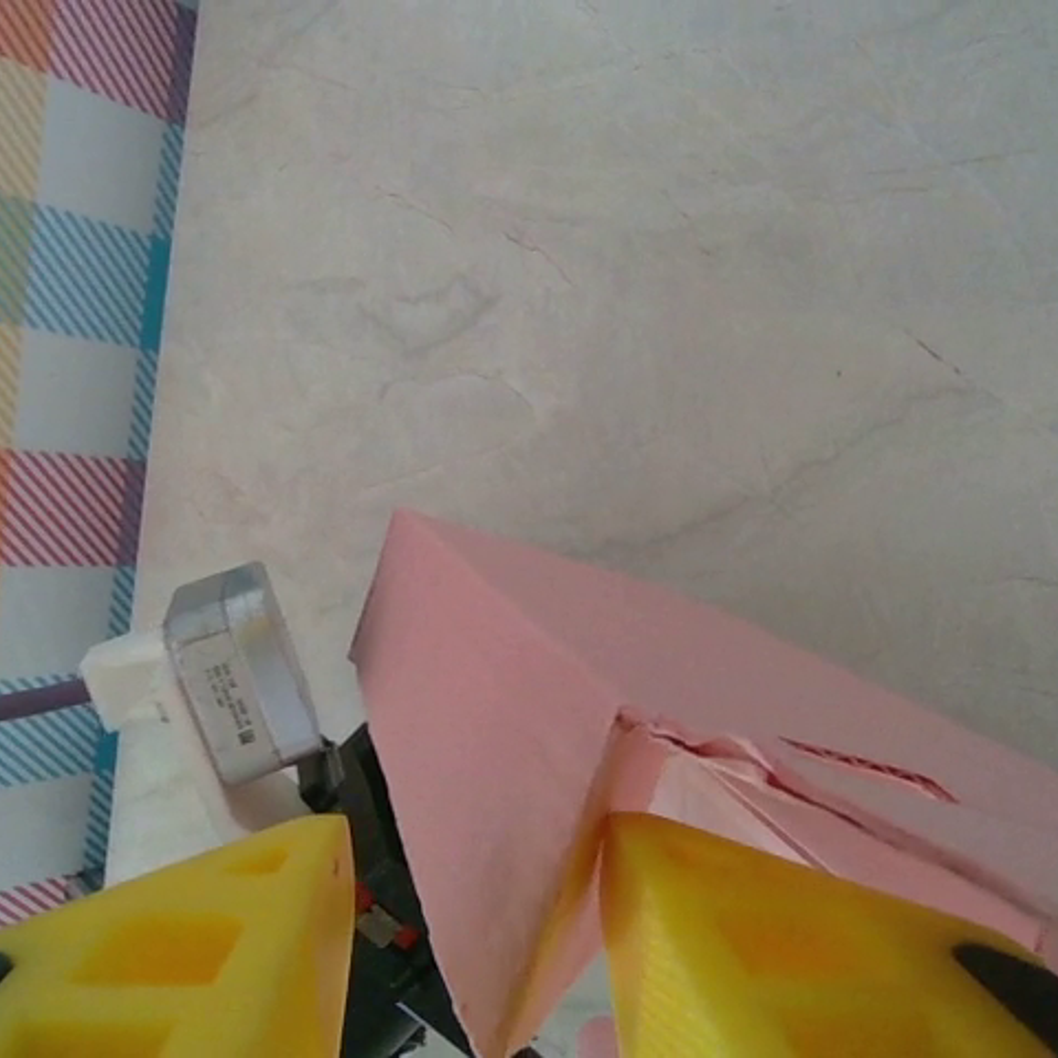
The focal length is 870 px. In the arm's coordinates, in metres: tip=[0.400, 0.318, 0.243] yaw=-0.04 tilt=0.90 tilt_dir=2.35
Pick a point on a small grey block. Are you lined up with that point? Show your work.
Small grey block: pixel (239, 673)
Spot straight below the gripper: (984, 703)
Gap right in the image: about -0.101 m
Gap up in the image: about 0.015 m
Image right, in the arm's axes = (cos(yaw), sin(yaw)) = (cos(-0.04), sin(-0.04)) = (0.999, -0.040)
Image up, in the arm's axes = (-sin(yaw), cos(yaw)) = (0.040, 0.999)
Move = gap right * image right + gap up * image up = -0.101 * (0.999, -0.040) + 0.015 * (0.040, 0.999) = (-0.100, 0.019) m
New position = tip + move = (0.400, 0.318) + (-0.100, 0.019) = (0.300, 0.337) m
Length of the move = sqrt((-0.100)^2 + 0.019^2) = 0.102 m
Lined up (within 0.02 m)? 0.102 >= 0.02, so no
